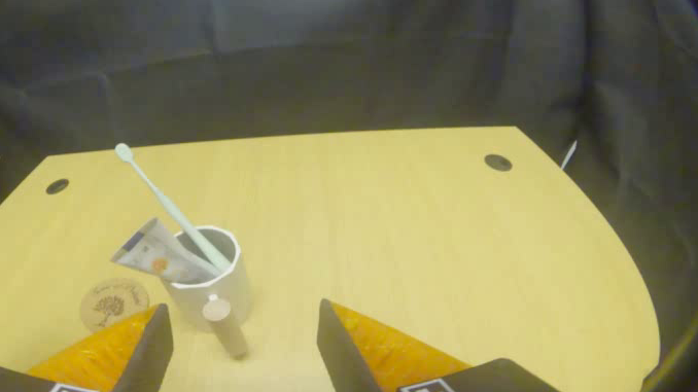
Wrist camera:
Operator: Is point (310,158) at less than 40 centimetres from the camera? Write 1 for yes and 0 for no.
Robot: 0
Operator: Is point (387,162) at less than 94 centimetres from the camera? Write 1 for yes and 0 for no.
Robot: 1
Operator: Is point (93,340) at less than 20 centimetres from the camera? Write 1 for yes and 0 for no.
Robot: 1
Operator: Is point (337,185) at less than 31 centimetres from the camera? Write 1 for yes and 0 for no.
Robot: 0
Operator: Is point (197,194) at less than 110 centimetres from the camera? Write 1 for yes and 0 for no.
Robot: 1
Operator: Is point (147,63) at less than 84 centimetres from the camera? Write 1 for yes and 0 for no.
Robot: 1
